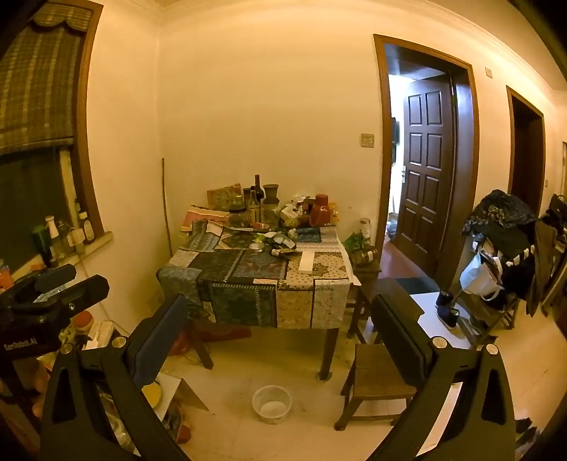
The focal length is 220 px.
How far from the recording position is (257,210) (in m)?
1.081

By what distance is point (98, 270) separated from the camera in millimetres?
775

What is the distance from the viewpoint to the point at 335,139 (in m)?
1.108

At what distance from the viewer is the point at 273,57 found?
93.4 cm

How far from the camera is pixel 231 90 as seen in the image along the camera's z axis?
1.037 meters

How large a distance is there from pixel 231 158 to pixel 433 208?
1656 mm

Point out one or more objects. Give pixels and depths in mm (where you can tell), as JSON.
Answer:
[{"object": "dark panelled door", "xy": [425, 167], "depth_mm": 1529}, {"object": "trash", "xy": [282, 241], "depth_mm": 867}, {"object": "windowsill", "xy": [96, 241], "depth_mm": 743}, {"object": "red flask", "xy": [321, 211], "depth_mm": 959}, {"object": "chair", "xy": [511, 314]}, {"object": "long white box", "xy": [307, 262], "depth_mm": 785}]

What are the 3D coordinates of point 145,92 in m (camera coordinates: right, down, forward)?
(-0.810, -0.863, 0.927)

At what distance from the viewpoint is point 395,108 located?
1896mm

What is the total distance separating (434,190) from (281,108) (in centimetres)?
141.0

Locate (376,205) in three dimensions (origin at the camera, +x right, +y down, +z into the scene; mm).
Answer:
(605, -177, 1224)

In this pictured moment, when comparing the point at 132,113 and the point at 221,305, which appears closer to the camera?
the point at 221,305

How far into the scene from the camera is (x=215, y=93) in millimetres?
1047

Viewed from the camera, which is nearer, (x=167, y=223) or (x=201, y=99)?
(x=201, y=99)

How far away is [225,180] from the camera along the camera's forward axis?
4.127 feet

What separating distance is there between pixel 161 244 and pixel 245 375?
0.983m

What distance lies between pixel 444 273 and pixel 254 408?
1.701m

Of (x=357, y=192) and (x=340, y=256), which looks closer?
(x=340, y=256)
